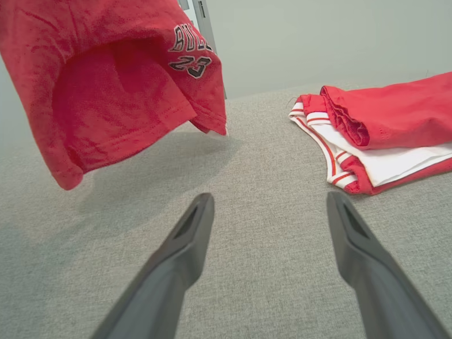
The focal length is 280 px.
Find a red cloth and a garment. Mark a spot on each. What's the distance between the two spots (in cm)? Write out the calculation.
Red cloth: at (113, 63), depth ≈ 24.4 cm
Garment: at (383, 166), depth ≈ 24.8 cm
Offset across the image ≈ 25.3 cm
Depth offset = 24.8 - 24.4 = 0.4 cm
Distance = √(offset across the image² + depth offset²) = √(25.3² + 0.4²) = 25.3 cm
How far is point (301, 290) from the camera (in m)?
0.196
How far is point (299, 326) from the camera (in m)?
0.181
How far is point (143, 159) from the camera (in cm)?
34.2
